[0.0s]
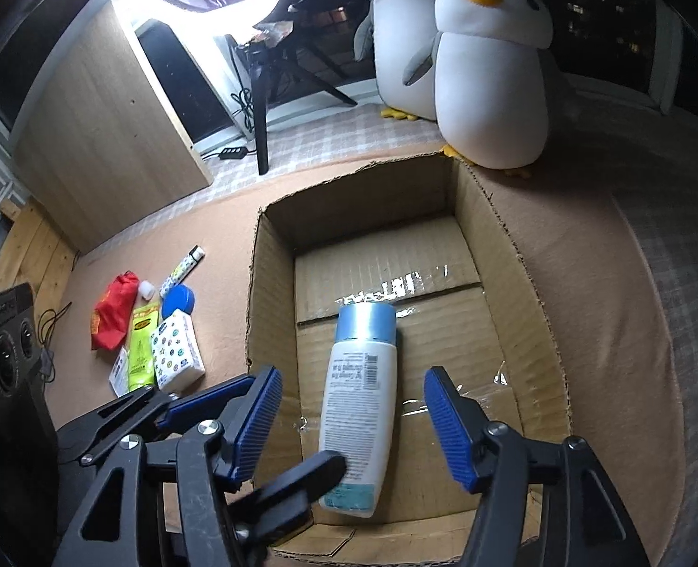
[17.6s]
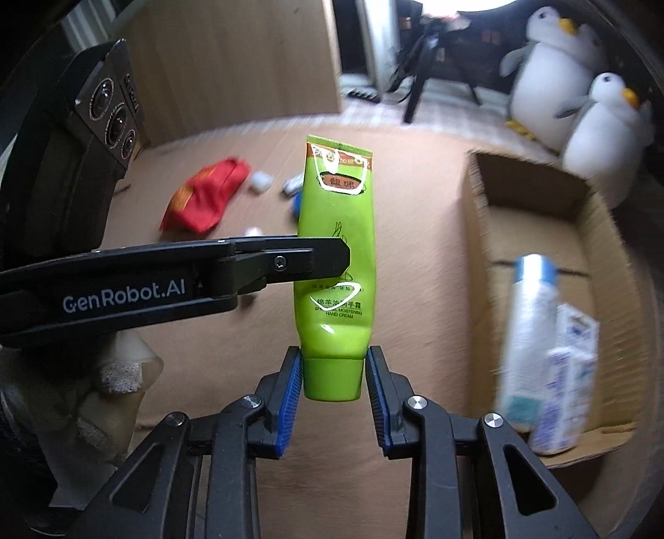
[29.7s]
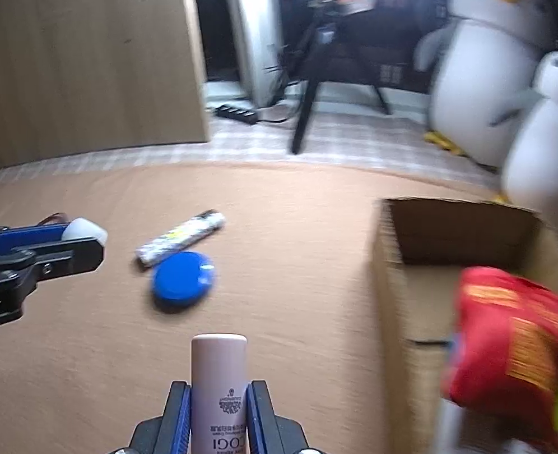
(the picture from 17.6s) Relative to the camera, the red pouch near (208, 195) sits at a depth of 27.3 centimeters.
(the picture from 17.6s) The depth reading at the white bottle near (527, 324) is 14.8 centimeters.
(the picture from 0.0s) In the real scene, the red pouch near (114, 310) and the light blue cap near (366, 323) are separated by 35.7 centimeters, point to point.
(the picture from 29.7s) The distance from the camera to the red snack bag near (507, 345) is 15.3 centimeters.
